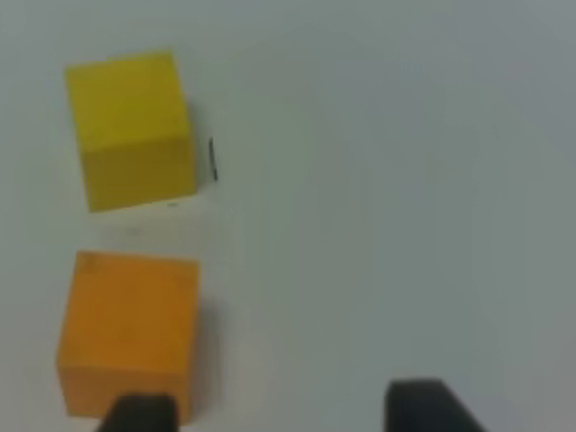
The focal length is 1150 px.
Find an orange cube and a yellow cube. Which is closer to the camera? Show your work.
Orange cube: pixel (128, 333), depth ≈ 36.2 cm
Yellow cube: pixel (128, 130), depth ≈ 40.8 cm
Depths: 36.2 < 40.8
Closer: orange cube
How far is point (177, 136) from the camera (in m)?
0.408
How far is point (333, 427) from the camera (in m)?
0.381
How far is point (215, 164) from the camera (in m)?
0.448
